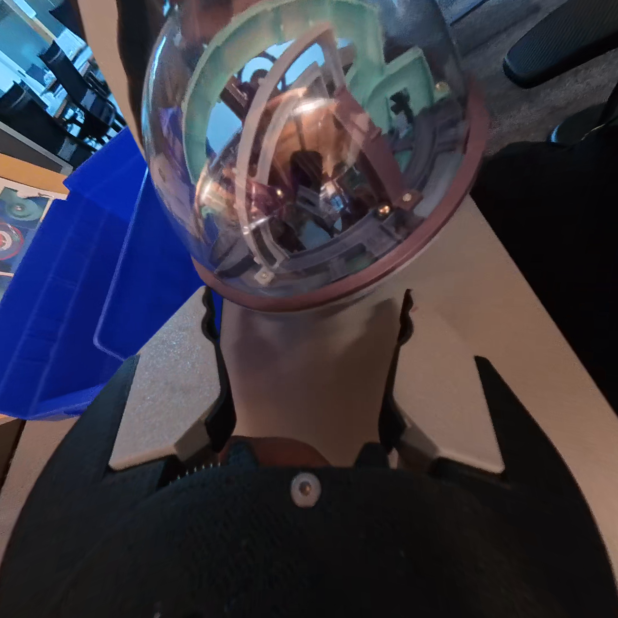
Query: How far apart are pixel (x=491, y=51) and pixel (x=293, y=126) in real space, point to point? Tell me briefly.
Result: The distance is about 183.1 centimetres.
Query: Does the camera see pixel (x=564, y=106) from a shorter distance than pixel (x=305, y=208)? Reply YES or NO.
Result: NO
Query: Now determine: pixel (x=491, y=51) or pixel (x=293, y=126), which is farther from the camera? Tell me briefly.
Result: Pixel (x=491, y=51) is further.
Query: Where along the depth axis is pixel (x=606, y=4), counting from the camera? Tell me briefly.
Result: Its depth is about 25.4 centimetres.
